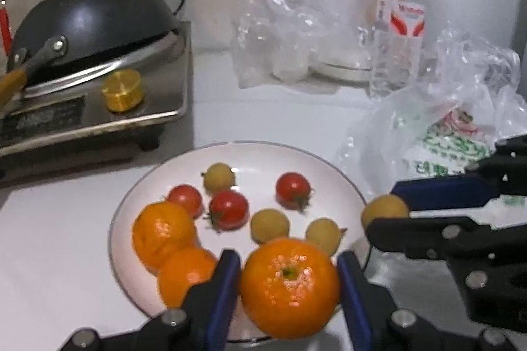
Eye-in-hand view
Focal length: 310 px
> Estimate the camera's range to the tangerine near 289,281. I need it in inches. Just the number.
4.0
> Estimate the camera's range to the white plate near 258,163. I need it in inches. Just the number.
10.4
> In the real world, how wide is the tangerine near 289,281? I need it in inches. Just the number.
1.4
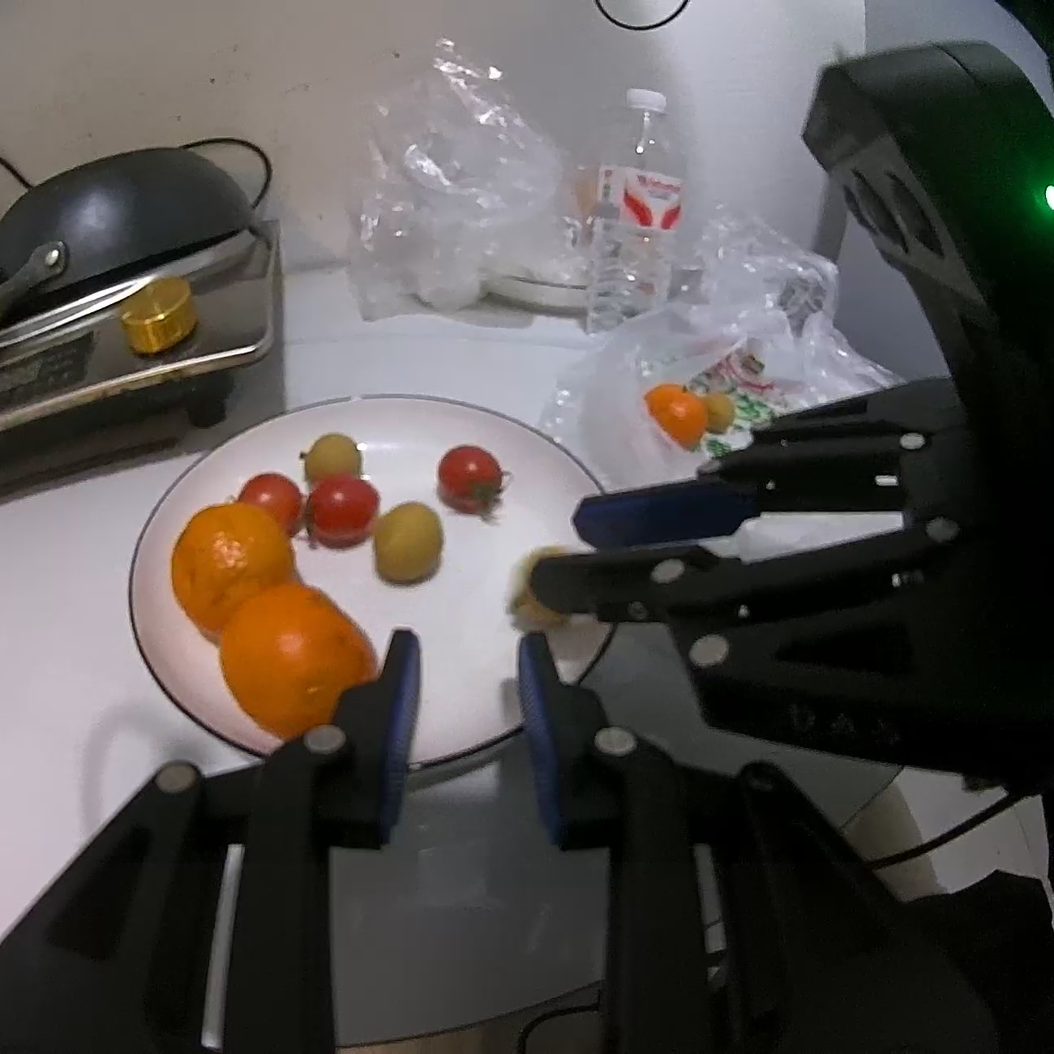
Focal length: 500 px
> Estimate the camera's range to the white plate near 456,613. I need it in inches. Just the number.
6.8
> Estimate the camera's range to the yellow-green round fruit near 407,536. I need it in inches. Just the number.
6.7
> In the real world, how wide is the yellow-green round fruit near 407,536? I need it in inches. Just the number.
1.0
